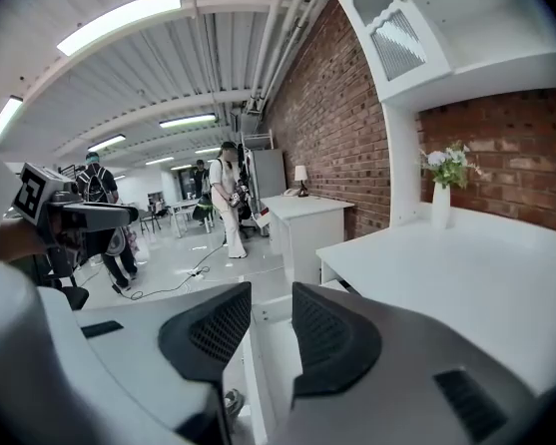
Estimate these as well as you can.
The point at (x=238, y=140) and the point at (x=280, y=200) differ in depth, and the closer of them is the point at (x=280, y=200).
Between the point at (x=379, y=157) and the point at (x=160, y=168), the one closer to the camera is the point at (x=379, y=157).
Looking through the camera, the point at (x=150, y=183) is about 3.80 m away.
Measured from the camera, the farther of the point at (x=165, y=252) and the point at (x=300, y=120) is the point at (x=165, y=252).
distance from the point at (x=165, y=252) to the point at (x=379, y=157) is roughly 3.27 m
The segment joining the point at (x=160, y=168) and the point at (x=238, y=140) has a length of 2.70 m.
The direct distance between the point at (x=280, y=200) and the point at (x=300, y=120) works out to 1.06 m.
